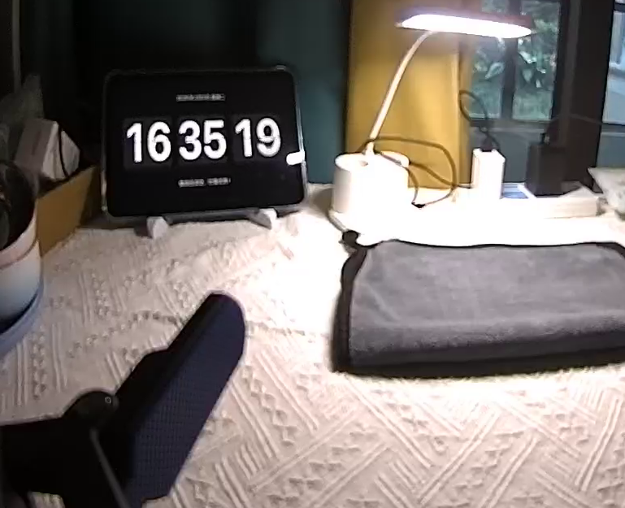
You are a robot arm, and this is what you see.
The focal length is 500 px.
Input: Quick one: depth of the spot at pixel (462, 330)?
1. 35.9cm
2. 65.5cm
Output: 1
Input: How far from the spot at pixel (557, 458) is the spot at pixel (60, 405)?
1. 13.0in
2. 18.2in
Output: 1
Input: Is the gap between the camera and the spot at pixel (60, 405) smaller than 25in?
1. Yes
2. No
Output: 1
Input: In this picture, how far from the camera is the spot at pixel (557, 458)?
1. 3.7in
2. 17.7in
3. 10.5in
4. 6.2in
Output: 3
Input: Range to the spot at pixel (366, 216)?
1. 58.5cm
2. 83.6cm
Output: 1
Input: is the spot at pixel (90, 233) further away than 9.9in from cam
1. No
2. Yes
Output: 2
